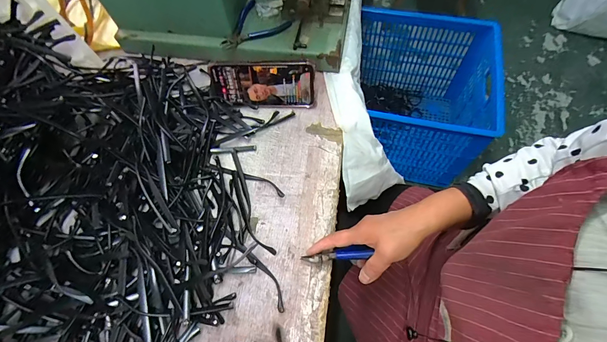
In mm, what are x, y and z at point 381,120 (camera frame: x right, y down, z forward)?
(235, -154, 919)

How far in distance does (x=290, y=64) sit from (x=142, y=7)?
291 mm

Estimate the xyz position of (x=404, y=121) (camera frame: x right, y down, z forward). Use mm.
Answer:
(299, -146, 898)

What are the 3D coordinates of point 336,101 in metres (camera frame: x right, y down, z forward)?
(0.057, -0.118, 0.516)

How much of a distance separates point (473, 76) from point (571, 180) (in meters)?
1.07

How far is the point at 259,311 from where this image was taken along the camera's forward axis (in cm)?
37.6

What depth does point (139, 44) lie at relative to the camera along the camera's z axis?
57.1cm

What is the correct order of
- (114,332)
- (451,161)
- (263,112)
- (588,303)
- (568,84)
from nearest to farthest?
1. (588,303)
2. (114,332)
3. (263,112)
4. (451,161)
5. (568,84)

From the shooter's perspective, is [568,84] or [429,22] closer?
[429,22]

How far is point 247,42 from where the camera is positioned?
20.79 inches

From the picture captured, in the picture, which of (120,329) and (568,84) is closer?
(120,329)

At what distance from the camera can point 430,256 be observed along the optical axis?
0.45 m

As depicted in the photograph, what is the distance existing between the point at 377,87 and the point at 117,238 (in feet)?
4.17

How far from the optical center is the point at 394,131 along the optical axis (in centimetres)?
97.1

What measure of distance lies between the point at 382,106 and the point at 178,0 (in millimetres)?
1059

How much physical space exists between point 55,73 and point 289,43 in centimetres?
34.8

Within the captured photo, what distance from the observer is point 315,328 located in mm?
366

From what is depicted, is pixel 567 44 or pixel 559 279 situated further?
pixel 567 44

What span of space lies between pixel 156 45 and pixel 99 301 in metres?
0.44

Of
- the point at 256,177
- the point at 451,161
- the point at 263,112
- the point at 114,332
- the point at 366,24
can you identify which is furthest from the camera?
the point at 366,24

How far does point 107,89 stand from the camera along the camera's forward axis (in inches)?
18.80

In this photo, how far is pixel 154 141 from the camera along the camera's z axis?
427mm

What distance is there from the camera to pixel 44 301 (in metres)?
0.39
